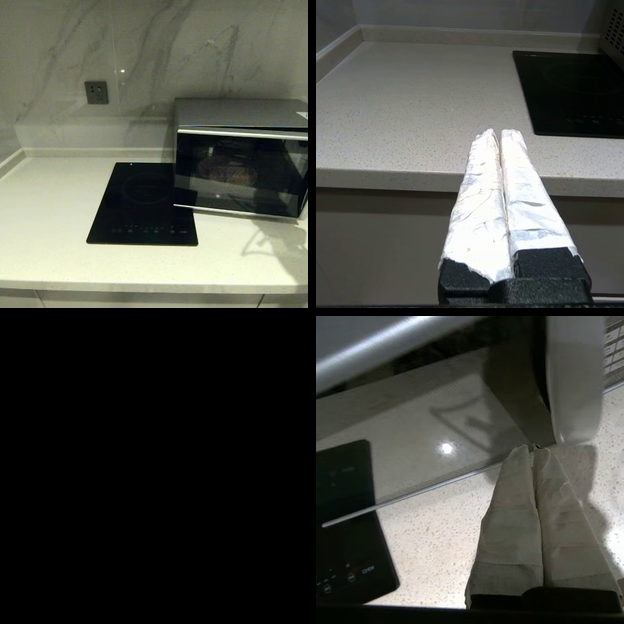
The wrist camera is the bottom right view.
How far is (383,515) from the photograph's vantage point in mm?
427

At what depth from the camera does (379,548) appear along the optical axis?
418 mm

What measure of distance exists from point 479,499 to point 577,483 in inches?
5.19

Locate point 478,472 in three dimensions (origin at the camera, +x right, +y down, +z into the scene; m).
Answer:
(0.012, 0.005, 0.381)

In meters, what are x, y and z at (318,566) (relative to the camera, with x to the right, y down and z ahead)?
(-0.235, 0.151, 0.455)

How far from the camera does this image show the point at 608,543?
0.31 meters

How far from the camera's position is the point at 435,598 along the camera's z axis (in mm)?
384

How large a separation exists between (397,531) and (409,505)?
0.142 ft

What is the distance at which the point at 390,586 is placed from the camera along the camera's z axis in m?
0.41

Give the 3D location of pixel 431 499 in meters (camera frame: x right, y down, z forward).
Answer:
(-0.054, 0.043, 0.402)

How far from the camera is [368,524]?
42.8cm

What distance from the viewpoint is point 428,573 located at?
0.39 metres

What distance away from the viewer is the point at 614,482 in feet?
1.05

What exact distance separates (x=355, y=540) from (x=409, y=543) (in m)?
0.09

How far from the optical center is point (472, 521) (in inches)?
14.88

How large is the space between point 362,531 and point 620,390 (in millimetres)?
415
